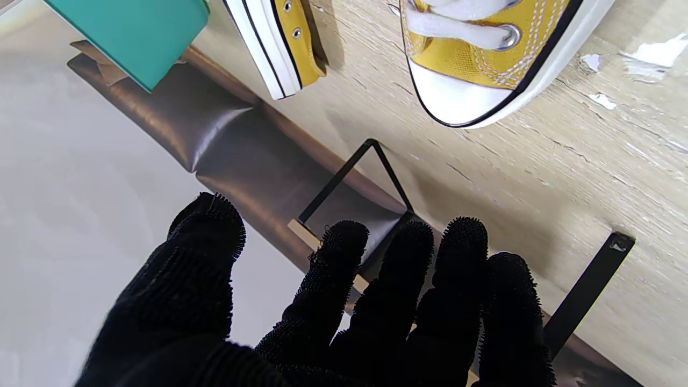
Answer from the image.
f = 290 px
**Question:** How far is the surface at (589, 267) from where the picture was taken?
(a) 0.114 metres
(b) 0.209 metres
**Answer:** (b)

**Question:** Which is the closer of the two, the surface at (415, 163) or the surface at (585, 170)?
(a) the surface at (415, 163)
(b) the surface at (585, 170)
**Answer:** (b)

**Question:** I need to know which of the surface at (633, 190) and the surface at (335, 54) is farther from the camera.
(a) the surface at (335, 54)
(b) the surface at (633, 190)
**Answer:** (a)

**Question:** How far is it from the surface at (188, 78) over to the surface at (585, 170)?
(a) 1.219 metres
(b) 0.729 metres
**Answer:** (b)

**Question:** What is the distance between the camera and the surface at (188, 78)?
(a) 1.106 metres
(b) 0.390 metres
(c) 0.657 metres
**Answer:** (c)

